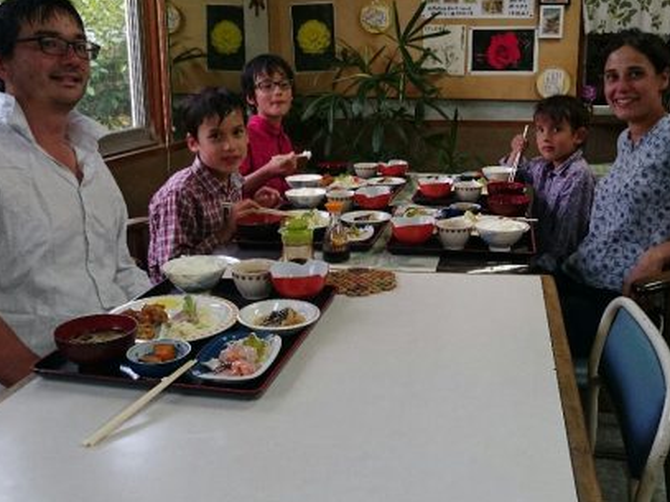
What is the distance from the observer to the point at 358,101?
366cm

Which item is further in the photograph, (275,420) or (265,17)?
(265,17)

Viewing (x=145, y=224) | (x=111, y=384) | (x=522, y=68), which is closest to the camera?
(x=111, y=384)

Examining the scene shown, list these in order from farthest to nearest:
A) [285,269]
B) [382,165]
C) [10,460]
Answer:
[382,165], [285,269], [10,460]

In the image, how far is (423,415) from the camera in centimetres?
93

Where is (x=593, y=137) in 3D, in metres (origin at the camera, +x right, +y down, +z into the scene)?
(1.45, -0.64, 3.89)

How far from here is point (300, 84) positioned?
4154mm

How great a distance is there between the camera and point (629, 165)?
178cm

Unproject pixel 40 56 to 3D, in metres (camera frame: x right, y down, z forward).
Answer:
(-0.57, -0.38, 1.40)

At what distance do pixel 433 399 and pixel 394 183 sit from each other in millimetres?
1531

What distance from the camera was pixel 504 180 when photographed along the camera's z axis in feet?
8.22

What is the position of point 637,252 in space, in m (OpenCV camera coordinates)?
(0.78, 0.00, 1.78)

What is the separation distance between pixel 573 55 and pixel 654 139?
229cm

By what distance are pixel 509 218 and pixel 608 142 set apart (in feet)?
7.91

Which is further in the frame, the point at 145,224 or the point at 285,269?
the point at 145,224

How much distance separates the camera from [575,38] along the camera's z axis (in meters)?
3.76

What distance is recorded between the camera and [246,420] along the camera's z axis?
94cm

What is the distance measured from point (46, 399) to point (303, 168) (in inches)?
91.8

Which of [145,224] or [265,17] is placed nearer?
[145,224]

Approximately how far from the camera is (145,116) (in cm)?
290

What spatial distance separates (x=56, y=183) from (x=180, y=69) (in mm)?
1664

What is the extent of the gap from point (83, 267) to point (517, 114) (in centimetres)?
307

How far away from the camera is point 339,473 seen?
82 cm
